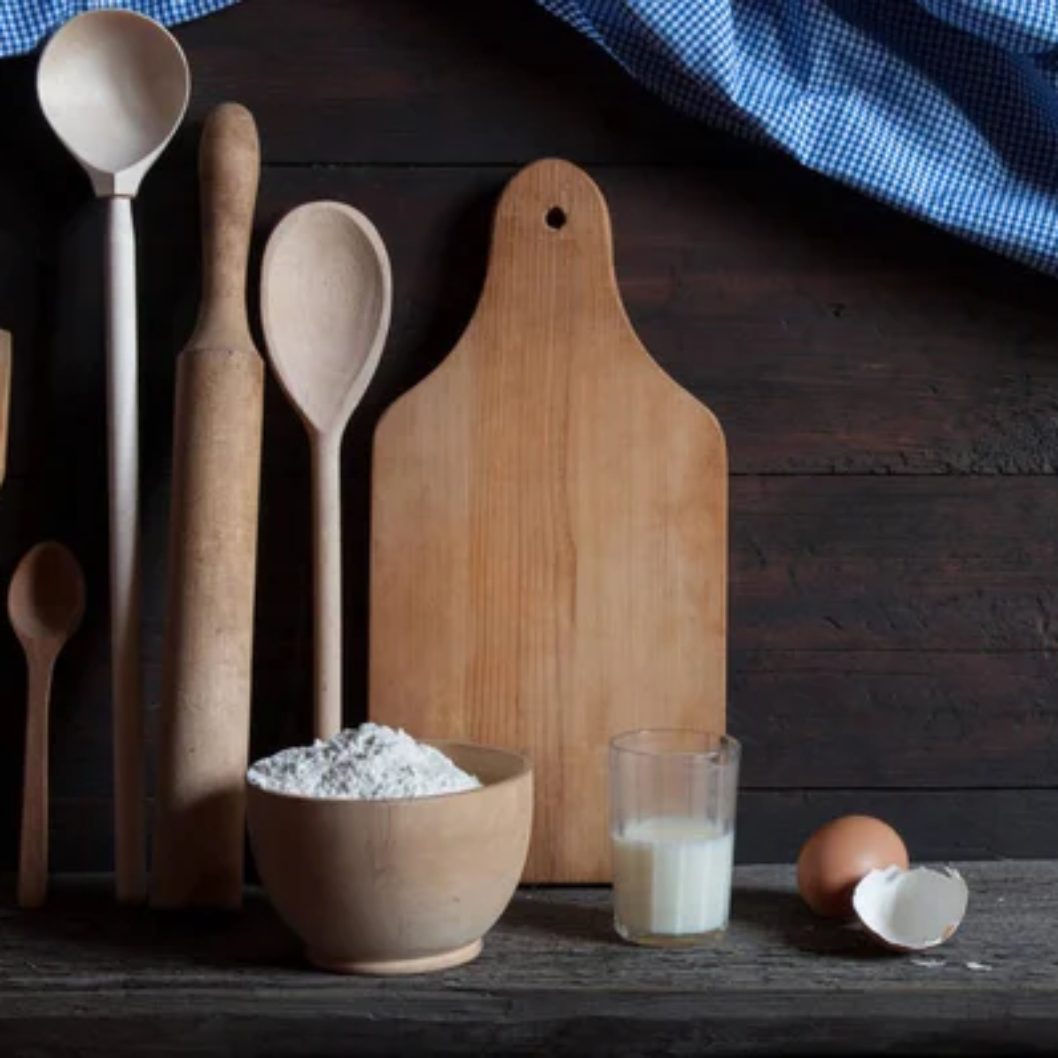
In reality, between the glass of milk at x=673, y=833 and the wooden rolling pin at x=208, y=551, the bigger object is the wooden rolling pin.
From one end to the other, the wooden bowl at x=397, y=867 is roughly 0.13 meters.
Side to side, the width of the wooden rolling pin at x=208, y=551 is about 0.04 meters.
